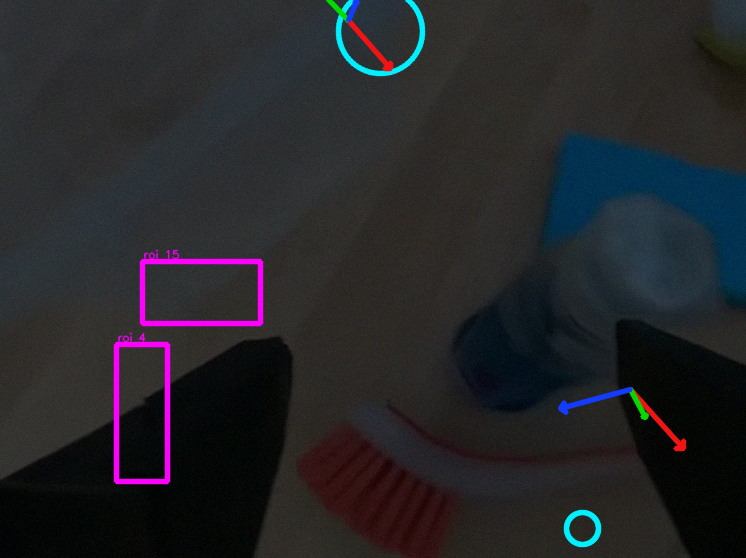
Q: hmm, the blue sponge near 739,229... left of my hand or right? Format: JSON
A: {"result": "right"}
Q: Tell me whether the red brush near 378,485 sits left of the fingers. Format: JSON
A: {"result": true}
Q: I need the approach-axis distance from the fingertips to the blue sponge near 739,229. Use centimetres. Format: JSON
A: {"result_cm": 16.7}
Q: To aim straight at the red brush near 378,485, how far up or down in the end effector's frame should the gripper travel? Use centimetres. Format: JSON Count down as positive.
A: {"down_cm": 12.0}
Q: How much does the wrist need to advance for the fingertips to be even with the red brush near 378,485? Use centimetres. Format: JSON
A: {"result_cm": 9.8}
